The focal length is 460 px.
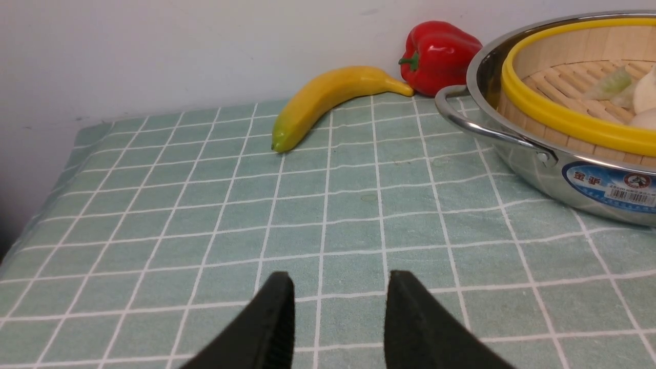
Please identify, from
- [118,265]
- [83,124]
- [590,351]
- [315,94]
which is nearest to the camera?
[590,351]

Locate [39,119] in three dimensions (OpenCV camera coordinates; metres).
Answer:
(-0.374, -0.092, 0.600)

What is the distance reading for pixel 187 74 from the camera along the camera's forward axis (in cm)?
56.0

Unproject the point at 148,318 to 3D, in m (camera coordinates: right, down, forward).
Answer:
(-0.125, 0.089, 0.321)

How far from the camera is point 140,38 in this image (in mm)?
532

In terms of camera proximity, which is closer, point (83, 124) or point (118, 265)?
point (118, 265)

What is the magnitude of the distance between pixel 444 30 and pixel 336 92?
13.0 cm

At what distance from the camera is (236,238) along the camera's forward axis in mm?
376

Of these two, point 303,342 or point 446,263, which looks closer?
point 303,342

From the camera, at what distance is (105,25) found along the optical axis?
523 mm

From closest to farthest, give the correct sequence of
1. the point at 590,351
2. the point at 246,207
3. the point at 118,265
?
the point at 590,351, the point at 118,265, the point at 246,207

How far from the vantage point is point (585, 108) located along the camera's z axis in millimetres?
383

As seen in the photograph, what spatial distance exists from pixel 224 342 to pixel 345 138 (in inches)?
15.86

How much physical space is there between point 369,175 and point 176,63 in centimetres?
29.0

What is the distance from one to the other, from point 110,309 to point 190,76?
1.049 ft

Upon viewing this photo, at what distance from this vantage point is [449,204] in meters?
0.371

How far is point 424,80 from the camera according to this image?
497mm

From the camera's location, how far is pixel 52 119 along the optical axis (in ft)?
1.968

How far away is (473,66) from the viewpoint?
0.399m

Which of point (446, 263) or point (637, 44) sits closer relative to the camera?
point (446, 263)

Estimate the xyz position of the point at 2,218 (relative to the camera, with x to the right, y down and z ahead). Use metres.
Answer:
(-0.503, 0.043, 0.712)

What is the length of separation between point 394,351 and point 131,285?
295 millimetres

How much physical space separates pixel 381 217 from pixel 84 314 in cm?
23.0
